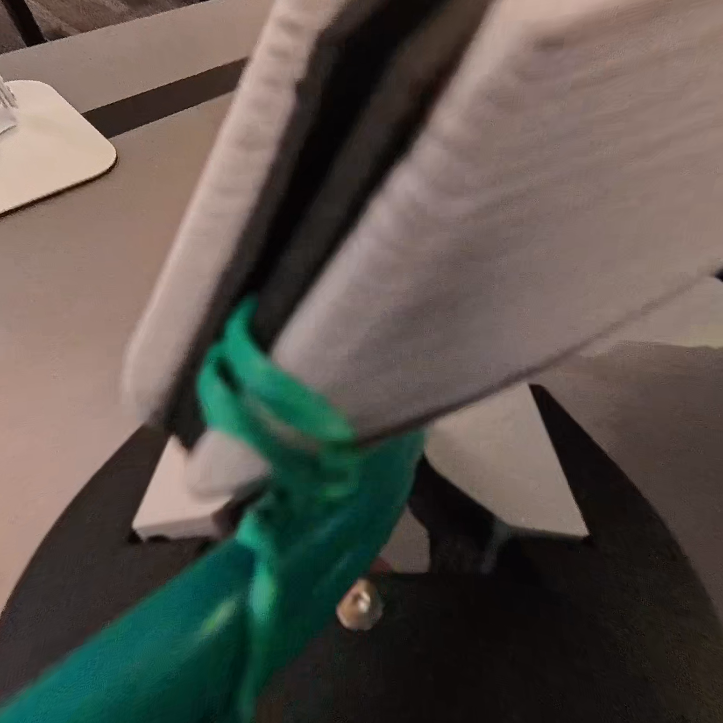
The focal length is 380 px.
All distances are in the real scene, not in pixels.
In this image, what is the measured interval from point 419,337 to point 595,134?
15 mm

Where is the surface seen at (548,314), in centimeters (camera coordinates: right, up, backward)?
(1.2, 0.3, -2.5)

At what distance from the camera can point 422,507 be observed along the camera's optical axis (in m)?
0.08

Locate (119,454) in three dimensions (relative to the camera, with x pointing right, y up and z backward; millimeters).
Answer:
(-47, -18, -75)

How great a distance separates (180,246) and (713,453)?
0.31 meters

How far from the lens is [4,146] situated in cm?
29.2

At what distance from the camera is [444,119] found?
2.0 centimetres

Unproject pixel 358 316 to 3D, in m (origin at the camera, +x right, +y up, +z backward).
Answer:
(0.000, 0.003, -0.026)

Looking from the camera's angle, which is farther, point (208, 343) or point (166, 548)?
point (166, 548)

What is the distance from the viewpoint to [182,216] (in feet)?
0.92

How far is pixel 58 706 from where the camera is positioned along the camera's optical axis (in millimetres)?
43

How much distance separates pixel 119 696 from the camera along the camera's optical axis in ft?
0.14

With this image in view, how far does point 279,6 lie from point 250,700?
6.4cm

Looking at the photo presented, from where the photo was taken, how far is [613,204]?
0.02 m

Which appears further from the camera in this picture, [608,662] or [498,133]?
[608,662]

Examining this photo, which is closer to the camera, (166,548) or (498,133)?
(498,133)

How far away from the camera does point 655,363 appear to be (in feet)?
0.85

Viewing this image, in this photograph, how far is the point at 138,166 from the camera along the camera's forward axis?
30.2 centimetres

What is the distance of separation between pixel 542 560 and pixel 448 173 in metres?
0.06

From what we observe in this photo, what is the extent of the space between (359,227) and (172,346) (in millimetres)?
21

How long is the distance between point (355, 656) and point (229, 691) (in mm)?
14
